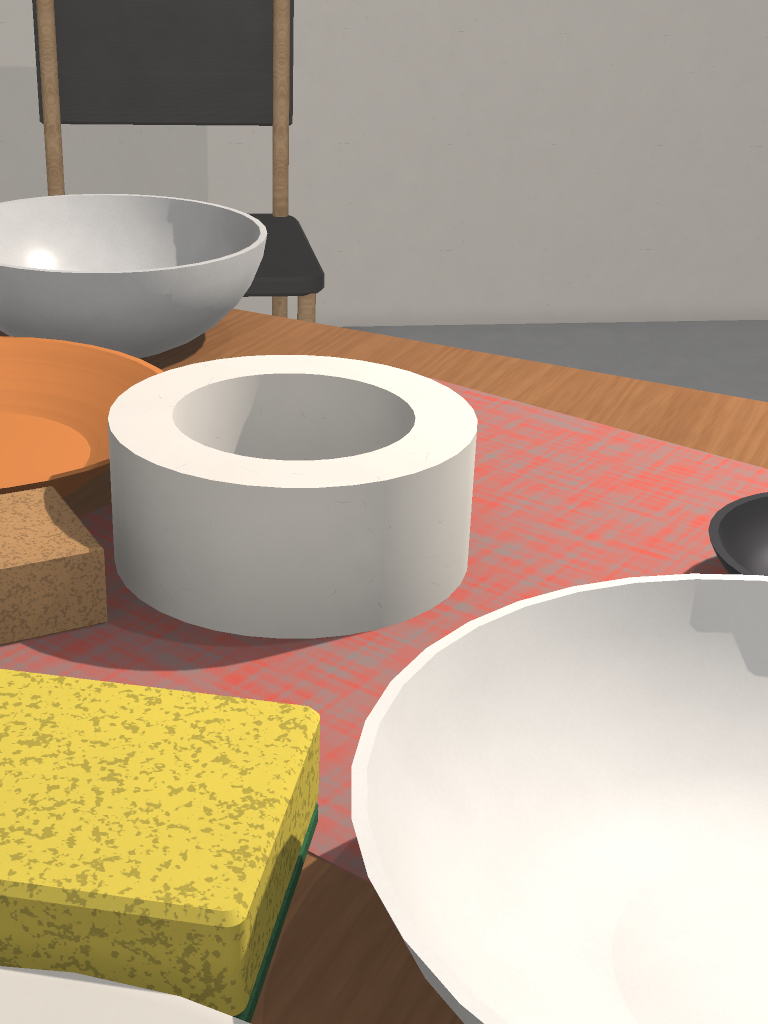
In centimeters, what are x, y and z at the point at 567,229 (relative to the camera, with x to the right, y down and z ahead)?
(44.3, -68.2, 342.7)

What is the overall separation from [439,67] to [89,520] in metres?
2.922

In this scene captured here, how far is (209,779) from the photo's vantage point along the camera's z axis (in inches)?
11.66

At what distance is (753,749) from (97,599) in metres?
0.188

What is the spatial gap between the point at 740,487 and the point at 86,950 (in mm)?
334

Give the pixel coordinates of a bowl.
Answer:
[123, 243]

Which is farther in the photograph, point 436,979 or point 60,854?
point 60,854

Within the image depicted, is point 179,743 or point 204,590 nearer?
point 179,743

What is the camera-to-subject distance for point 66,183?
3180 mm

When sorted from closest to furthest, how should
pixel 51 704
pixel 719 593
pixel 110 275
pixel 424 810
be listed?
pixel 424 810 → pixel 51 704 → pixel 719 593 → pixel 110 275

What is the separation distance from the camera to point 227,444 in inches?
18.94

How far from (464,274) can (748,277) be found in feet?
2.402

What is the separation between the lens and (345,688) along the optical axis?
1.279ft

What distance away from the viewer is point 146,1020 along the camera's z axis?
0.252m

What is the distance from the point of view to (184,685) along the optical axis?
388 millimetres

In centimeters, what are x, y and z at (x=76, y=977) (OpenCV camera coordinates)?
(-5.6, 8.5, 26.0)

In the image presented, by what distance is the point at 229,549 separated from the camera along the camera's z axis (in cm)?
40.3

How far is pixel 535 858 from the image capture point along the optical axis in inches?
12.21
